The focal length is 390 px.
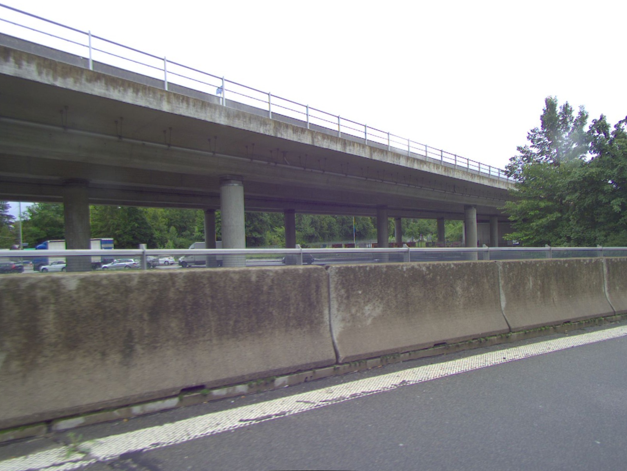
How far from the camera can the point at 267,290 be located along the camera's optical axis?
3.87 m

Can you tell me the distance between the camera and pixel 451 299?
5225 millimetres

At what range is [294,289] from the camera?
4.00 metres

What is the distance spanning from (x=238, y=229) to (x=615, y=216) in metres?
16.2

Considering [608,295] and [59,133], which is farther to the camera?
[59,133]

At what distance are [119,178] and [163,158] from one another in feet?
24.3

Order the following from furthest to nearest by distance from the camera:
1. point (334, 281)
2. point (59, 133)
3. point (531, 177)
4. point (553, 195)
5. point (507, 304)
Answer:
point (531, 177), point (553, 195), point (59, 133), point (507, 304), point (334, 281)

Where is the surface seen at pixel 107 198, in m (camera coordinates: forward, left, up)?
(29.20, 15.56, 2.66)

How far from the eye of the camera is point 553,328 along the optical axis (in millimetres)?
6100

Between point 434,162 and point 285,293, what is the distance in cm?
2521

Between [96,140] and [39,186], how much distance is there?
534 inches

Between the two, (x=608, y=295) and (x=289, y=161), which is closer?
(x=608, y=295)

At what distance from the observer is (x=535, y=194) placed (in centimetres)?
2098

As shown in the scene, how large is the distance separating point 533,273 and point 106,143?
48.9 ft

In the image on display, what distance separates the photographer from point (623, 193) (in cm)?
1517

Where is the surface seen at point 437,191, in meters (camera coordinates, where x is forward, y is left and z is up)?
(34.91, -11.19, 3.78)

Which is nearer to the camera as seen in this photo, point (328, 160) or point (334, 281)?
point (334, 281)

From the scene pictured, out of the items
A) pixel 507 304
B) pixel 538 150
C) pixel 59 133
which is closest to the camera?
pixel 507 304

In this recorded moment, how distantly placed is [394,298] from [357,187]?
22456 mm

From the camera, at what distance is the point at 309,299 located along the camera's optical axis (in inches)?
161

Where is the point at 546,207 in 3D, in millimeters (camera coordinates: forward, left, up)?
(19435, -11778, 1351)

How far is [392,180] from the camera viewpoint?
26.9 metres

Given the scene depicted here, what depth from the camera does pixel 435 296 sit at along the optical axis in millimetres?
5072
